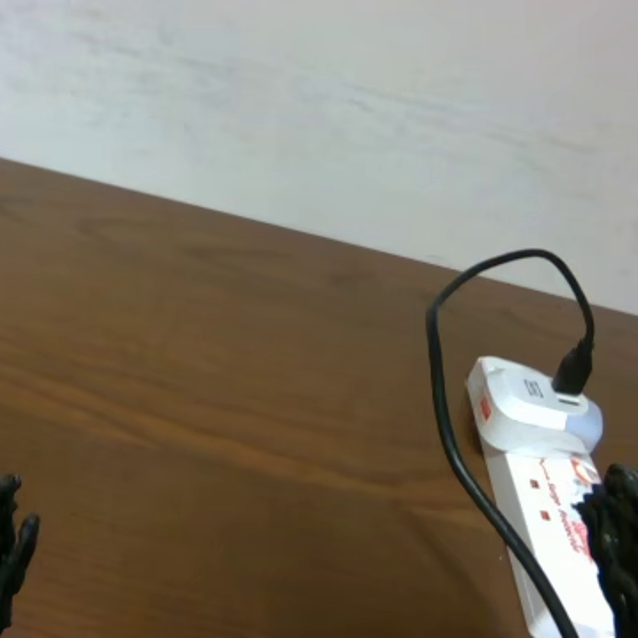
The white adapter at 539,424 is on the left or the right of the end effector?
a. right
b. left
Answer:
a.
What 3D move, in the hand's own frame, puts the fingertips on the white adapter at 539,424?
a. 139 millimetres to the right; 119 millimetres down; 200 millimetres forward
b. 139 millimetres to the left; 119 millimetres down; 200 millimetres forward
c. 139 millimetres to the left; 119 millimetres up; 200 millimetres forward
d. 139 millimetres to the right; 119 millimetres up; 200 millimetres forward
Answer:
a.
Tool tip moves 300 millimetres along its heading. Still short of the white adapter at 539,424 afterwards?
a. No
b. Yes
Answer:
a.
